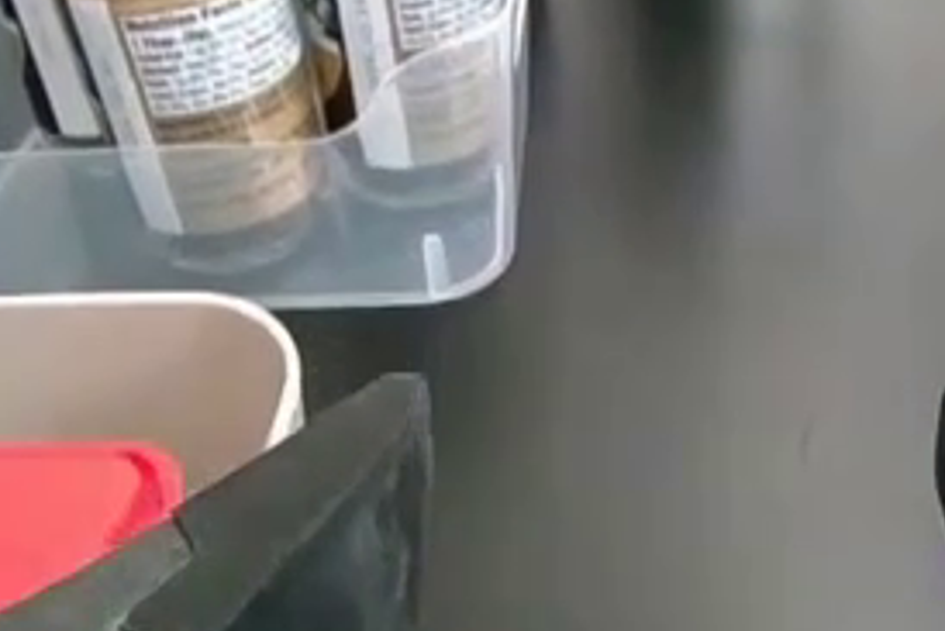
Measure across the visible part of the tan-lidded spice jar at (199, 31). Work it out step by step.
Real size ≈ 5.2 cm
Edges: (91, 63), (290, 6)
Size in pixels = √((290 - 91)² + (63 - 6)²) = 207 px
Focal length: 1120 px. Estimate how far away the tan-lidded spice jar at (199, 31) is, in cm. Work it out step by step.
Distance from the camera = focal length · real size / size in pixels = 1120 · 5.2 / 207 = 28.1 cm
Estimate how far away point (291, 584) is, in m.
0.071
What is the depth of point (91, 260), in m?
0.304
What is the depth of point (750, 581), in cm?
23.3
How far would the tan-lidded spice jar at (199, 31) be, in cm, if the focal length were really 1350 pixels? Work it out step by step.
Distance from the camera = focal length · real size / size in pixels = 1350 · 5.2 / 207 = 33.9 cm
